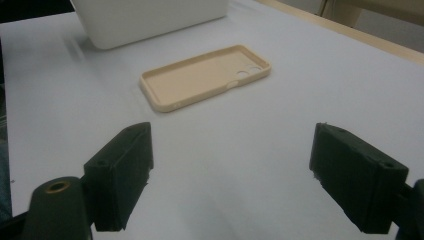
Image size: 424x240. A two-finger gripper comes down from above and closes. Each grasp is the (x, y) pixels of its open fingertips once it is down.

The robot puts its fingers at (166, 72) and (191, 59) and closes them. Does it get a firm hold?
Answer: No

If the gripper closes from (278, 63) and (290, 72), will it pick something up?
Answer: No

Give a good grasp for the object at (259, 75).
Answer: [[218, 84], [229, 95]]

